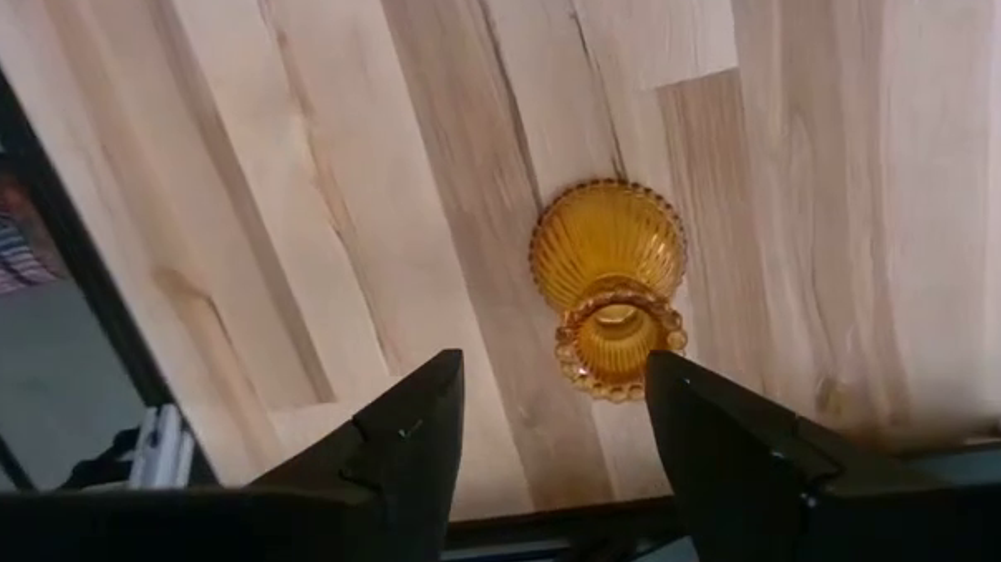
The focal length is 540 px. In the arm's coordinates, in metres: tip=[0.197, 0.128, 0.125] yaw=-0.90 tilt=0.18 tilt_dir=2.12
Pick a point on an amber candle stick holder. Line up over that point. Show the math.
Amber candle stick holder: at (609, 234)
Going straight down, the gripper lands at: (592, 234)
Error right in the picture ≈ 0.006 m
Error up in the picture ≈ 0.000 m
Picture right, in the arm's axes = (cos(yaw), sin(yaw)) = (cos(-0.90), sin(-0.90)) = (0.622, -0.783)
Picture up, in the arm's axes = (-sin(yaw), cos(yaw)) = (0.783, 0.622)
Move = error right · picture right + error up · picture up = 0.006 · (0.622, -0.783) + 0.000 · (0.783, 0.622) = (0.004, -0.005) m
New position = tip + move = (0.197, 0.128) + (0.004, -0.005) = (0.201, 0.123) m
Distance to move = √(0.004² + (-0.005)²) = 0.006 m
Lined up before the move (within 0.02 m)? 0.006 < 0.02, so yes
